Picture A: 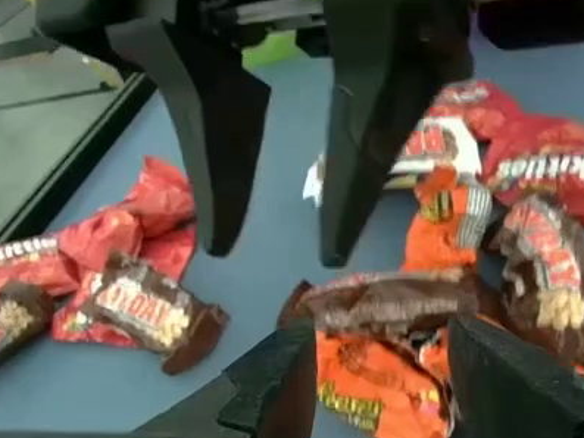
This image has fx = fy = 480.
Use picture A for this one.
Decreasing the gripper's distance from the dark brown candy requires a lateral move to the left.
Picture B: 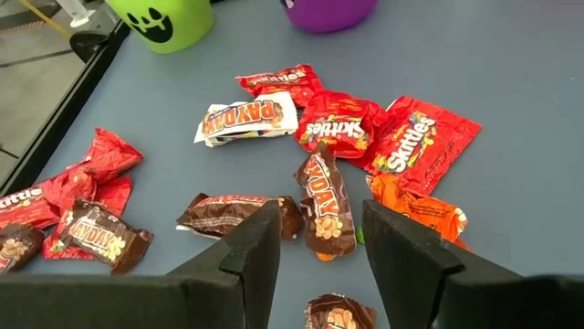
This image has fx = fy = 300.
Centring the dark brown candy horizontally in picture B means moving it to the right.
